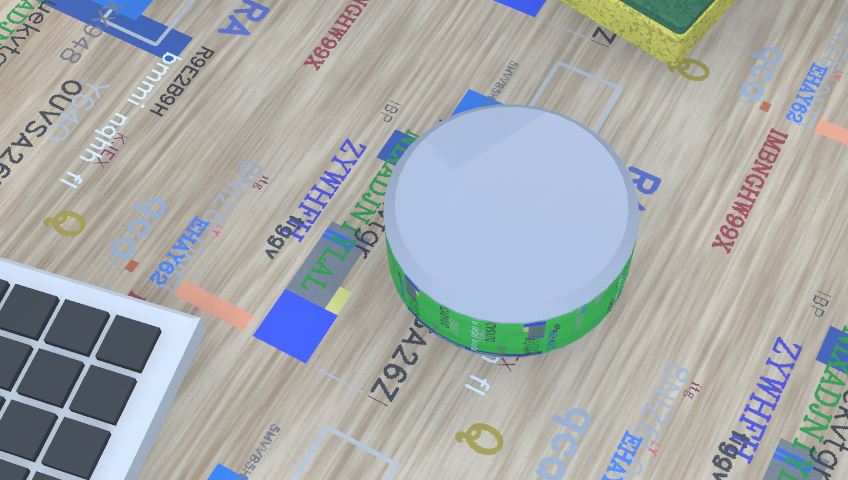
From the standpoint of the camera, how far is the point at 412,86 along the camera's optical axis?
466 millimetres

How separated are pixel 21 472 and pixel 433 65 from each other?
0.213 m

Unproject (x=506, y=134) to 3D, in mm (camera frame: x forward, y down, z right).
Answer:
(411, -36, 28)

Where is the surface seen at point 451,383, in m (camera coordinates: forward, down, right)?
(0.404, 0.048, 0.009)

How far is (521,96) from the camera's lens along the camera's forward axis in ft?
1.516

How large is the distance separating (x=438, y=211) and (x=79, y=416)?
0.133m

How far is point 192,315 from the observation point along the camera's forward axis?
40.6 centimetres

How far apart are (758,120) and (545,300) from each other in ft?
0.431

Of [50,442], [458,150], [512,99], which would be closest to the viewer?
[50,442]

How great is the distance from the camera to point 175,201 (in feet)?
1.454

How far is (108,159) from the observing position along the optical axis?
453mm

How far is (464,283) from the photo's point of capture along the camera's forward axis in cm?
38.3

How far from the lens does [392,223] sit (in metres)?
0.397

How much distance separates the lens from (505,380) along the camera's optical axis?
40.4 cm

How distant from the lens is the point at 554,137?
410mm

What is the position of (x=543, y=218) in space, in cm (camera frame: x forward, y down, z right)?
(39.4, -0.7, 3.9)

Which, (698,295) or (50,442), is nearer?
(50,442)

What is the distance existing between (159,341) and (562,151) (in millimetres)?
149

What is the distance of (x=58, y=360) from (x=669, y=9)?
25.1 cm

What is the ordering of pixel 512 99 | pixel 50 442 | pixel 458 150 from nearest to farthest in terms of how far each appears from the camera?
pixel 50 442
pixel 458 150
pixel 512 99

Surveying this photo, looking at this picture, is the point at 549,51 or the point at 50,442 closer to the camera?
the point at 50,442

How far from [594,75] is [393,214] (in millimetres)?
116
